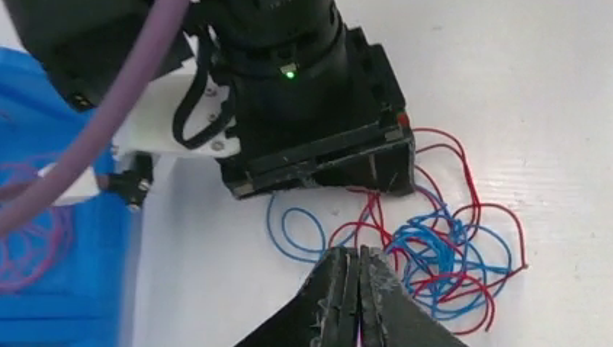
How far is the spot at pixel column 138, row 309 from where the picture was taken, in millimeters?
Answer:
442 millimeters
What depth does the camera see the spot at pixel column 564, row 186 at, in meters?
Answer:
0.380 meters
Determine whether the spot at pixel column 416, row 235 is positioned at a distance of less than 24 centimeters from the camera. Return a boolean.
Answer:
false
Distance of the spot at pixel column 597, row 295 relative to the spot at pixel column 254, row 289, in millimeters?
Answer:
217 millimeters
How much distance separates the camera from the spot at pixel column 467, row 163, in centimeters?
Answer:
39.9 centimeters
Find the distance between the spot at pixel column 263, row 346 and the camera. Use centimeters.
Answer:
8.7 centimeters
